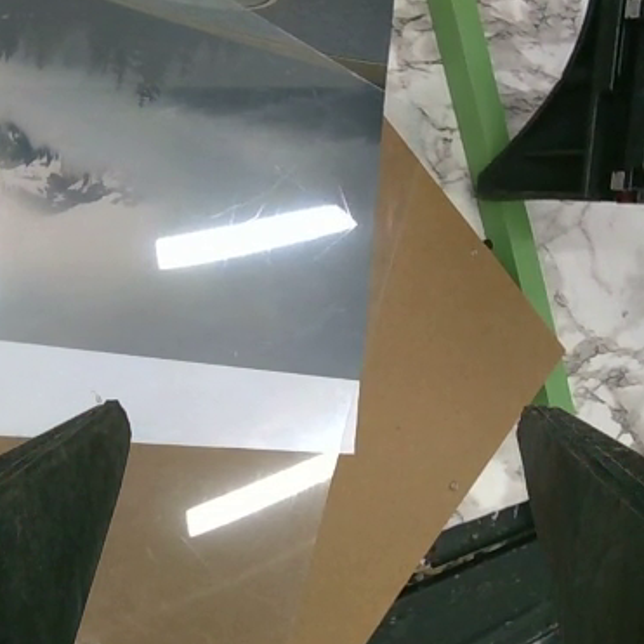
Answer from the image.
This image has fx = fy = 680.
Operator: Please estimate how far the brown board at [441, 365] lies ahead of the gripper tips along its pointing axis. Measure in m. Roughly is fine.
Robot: ~0.16 m.
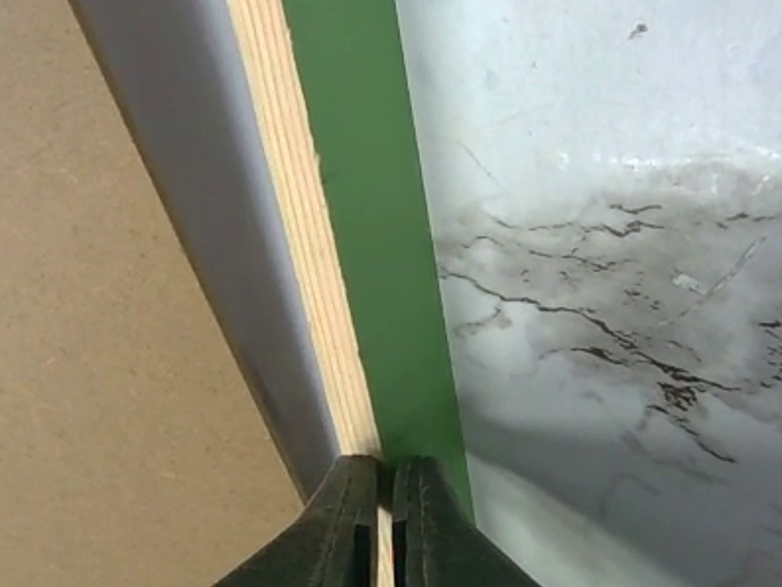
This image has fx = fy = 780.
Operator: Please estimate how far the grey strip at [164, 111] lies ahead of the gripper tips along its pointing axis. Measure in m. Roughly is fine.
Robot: ~0.06 m.
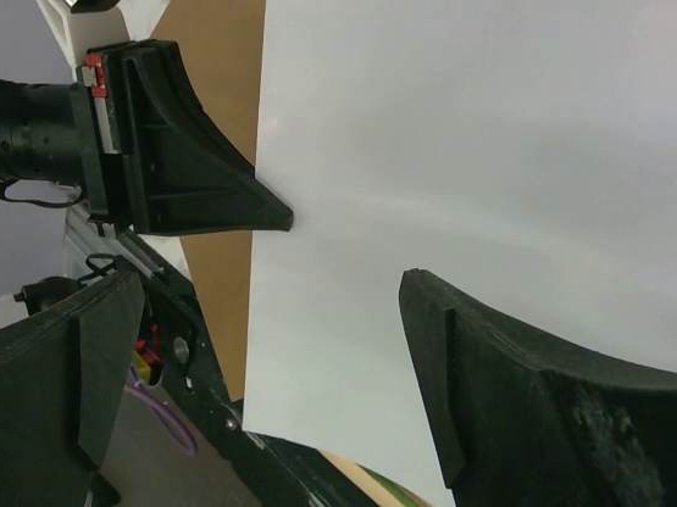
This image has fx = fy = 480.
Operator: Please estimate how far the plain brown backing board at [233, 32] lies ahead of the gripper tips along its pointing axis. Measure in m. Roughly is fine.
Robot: ~0.33 m.
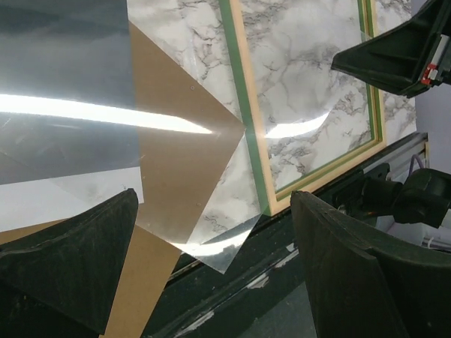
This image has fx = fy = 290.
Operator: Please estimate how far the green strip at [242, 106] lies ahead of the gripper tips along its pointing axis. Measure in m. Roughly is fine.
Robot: ~0.21 m.
